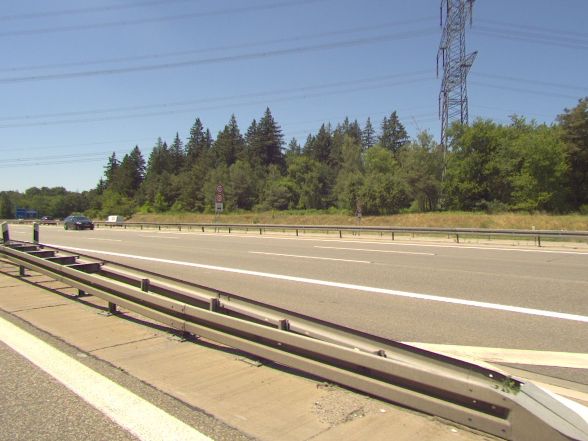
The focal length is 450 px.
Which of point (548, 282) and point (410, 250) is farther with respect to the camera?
point (410, 250)

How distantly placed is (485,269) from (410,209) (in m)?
61.7

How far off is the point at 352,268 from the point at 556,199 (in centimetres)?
5258

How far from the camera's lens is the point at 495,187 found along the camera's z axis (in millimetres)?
63459

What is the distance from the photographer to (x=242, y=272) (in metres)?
11.7

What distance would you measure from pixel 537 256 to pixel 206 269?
36.3 feet

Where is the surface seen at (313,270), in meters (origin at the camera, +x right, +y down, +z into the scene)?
(0.53, 1.28, 11.83)

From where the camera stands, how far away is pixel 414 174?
67.7 metres

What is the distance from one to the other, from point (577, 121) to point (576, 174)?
22.8 feet

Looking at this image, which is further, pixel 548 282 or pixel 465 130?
pixel 465 130

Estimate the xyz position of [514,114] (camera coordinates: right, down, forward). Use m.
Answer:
(31.08, -14.54, 60.88)

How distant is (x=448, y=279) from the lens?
9.85 metres

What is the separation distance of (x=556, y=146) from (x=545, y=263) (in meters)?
48.6

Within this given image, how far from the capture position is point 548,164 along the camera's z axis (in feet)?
171

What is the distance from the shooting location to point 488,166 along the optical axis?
62973 mm

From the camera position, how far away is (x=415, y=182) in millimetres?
68393

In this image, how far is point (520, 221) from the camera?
4926 centimetres

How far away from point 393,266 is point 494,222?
4394cm

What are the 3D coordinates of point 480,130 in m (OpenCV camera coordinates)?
(28.61, -13.48, 66.64)

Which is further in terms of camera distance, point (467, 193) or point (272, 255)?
point (467, 193)

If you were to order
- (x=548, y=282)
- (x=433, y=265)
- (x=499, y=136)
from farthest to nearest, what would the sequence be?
(x=499, y=136) → (x=433, y=265) → (x=548, y=282)

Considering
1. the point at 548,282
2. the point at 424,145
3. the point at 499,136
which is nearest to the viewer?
the point at 548,282

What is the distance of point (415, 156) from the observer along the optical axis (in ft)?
230
